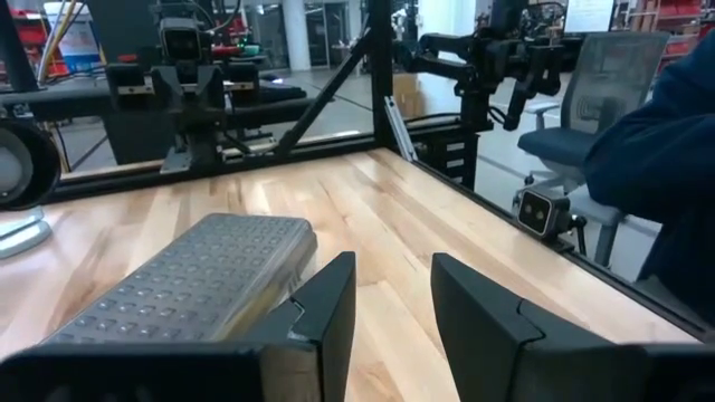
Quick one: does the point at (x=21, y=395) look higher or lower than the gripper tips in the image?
Lower.
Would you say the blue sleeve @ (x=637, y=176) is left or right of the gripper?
Right.
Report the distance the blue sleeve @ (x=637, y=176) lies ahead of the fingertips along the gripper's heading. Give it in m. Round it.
Approx. 0.26 m.
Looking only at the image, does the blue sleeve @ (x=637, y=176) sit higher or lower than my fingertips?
Higher.
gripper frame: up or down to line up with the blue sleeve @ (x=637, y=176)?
Down.
